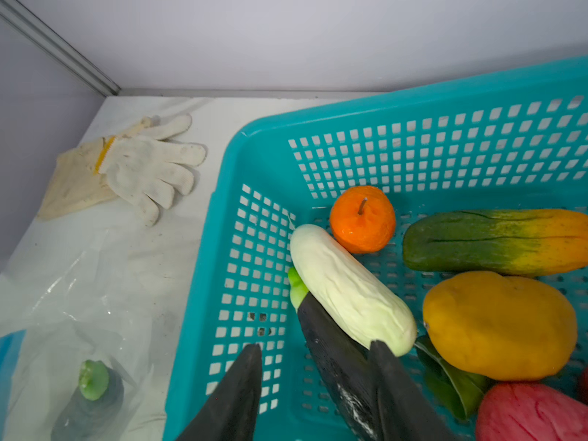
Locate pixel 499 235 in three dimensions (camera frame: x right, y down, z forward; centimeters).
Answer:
(14.8, 1.0, 16.7)

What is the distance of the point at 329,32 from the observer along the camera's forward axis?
27.9 cm

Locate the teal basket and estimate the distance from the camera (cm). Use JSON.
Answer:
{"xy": [458, 152], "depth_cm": 18.5}

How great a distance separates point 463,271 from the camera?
17.9cm

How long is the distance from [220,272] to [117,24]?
1.487 feet

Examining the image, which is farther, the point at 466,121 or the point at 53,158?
the point at 53,158

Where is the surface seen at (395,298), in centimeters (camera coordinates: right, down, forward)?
(7.8, 5.6, 18.7)

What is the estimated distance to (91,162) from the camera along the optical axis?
476 millimetres

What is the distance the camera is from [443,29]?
0.753 feet

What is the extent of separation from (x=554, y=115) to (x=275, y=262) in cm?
22.9

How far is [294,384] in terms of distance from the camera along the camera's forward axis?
22.8 cm

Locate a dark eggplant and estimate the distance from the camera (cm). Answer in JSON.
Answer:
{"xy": [330, 340], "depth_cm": 19.9}

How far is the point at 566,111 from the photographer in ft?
0.471

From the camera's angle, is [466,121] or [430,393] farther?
[430,393]

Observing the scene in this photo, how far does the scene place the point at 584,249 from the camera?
149 millimetres

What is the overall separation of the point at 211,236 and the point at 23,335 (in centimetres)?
42.2

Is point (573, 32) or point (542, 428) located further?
point (573, 32)

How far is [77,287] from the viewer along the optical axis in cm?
39.1

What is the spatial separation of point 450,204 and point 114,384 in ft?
1.356
